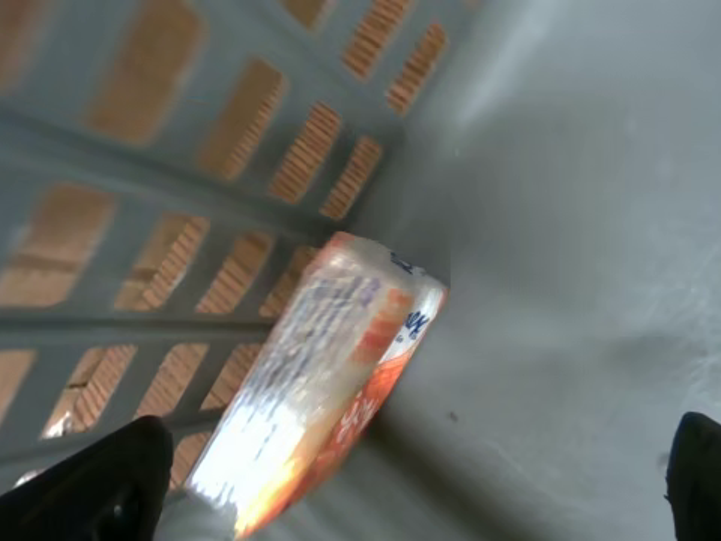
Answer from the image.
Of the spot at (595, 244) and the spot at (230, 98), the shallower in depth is the spot at (230, 98).
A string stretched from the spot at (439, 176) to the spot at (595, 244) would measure 2.1 inches.
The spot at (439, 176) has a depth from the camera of 6.2 inches.
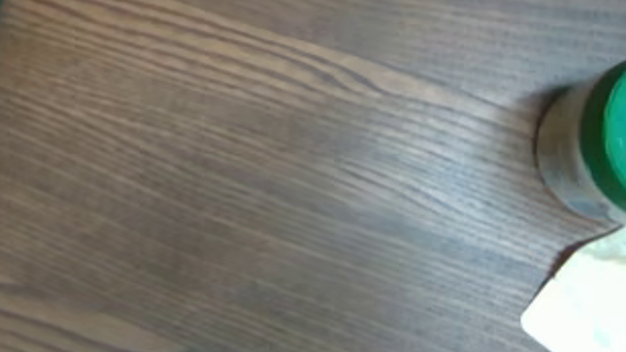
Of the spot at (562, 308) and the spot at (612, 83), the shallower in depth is the spot at (612, 83).
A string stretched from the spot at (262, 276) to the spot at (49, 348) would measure 4.5 inches.
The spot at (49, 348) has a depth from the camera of 12.9 inches.
